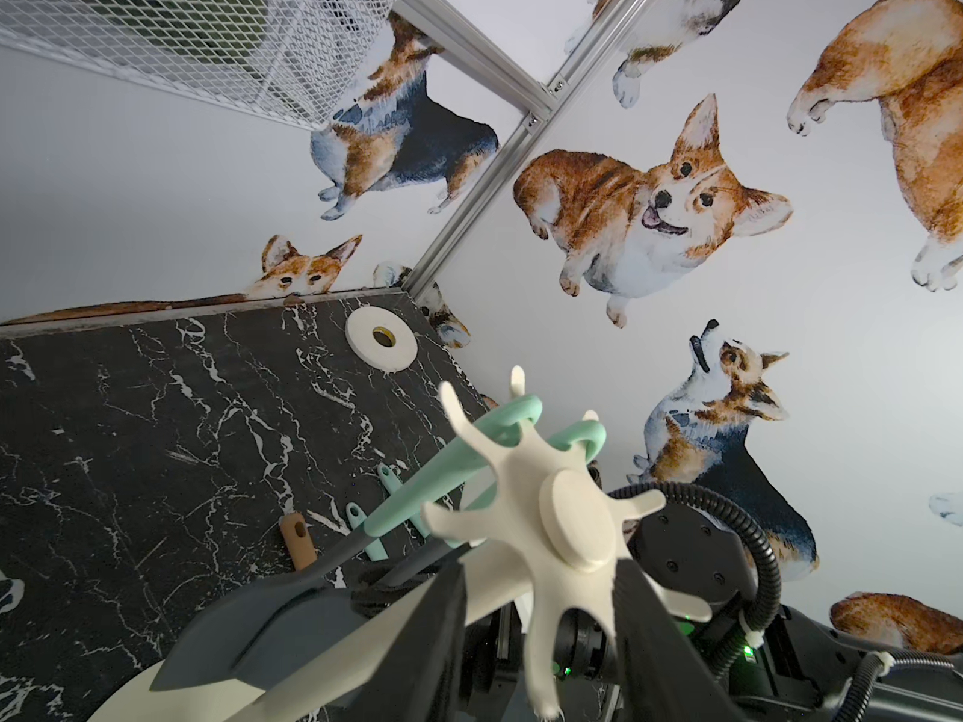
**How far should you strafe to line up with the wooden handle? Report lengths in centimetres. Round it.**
left by 26

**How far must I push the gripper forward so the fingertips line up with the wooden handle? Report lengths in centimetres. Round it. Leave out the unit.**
24

